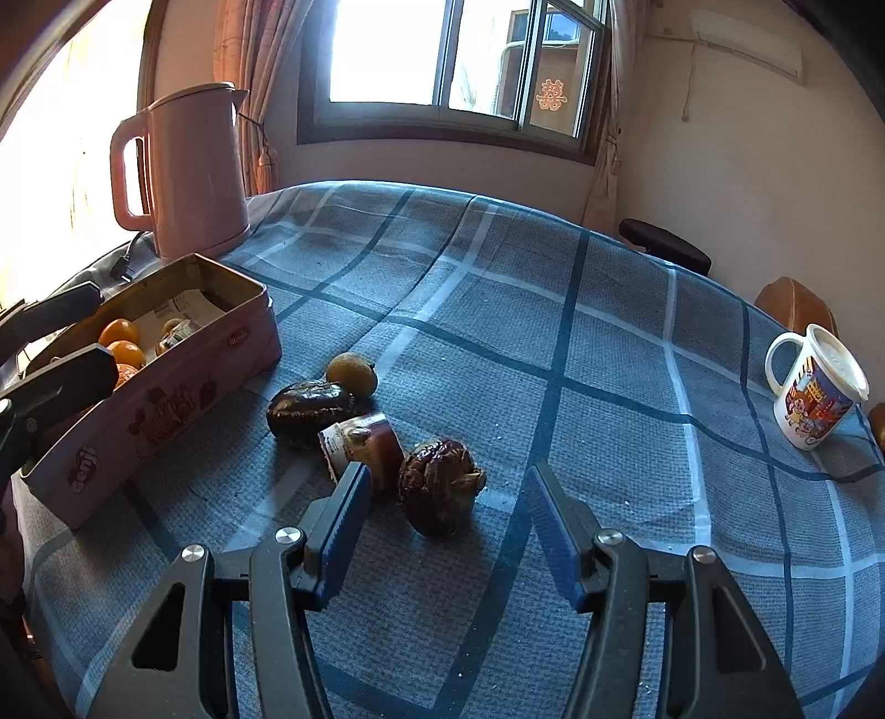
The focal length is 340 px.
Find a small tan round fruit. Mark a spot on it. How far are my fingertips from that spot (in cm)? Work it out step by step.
Where the fingertips would meet: pixel (449, 474), depth ≈ 12.9 cm
Small tan round fruit: pixel (353, 375), depth ≈ 17.5 cm
Forward = object depth − fingertip depth = 17.5 − 12.9 = 4.6 cm
Right of the fingertips ≈ -5.0 cm
Down from the fingertips ≈ -4.0 cm
Straight-line distance = √(forward² + right² + down²) = √(4.6² + (-5.0)² + (-4.0)²) = 7.9 cm
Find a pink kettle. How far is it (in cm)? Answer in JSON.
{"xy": [194, 172], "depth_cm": 25.5}
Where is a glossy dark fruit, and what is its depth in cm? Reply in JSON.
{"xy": [310, 410], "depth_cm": 14.2}
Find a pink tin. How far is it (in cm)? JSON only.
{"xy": [166, 382], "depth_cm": 13.3}
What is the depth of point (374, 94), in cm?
92.6
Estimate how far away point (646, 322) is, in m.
0.280
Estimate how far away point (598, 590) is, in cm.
6.0
